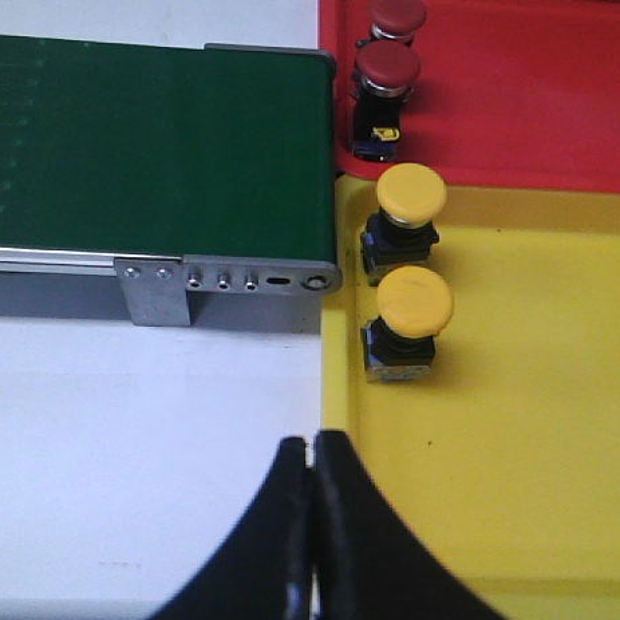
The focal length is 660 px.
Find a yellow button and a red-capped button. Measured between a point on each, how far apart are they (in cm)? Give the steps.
Yellow button: at (413, 297), depth ≈ 31.5 cm
Red-capped button: at (389, 63), depth ≈ 39.1 cm
Gap across the image ≈ 13.9 cm
Depth gap = 39.1 - 31.5 = 7.6 cm
Straight-line distance = sqrt(gap across the image^2 + depth gap^2) = sqrt(13.9^2 + 7.6^2) = 15.8 cm
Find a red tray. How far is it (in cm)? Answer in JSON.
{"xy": [561, 94], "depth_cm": 50.0}
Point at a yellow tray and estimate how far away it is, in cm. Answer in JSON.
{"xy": [561, 461], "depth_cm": 35.7}
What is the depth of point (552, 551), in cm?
33.4
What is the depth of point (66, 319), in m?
0.38
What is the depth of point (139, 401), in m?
0.36
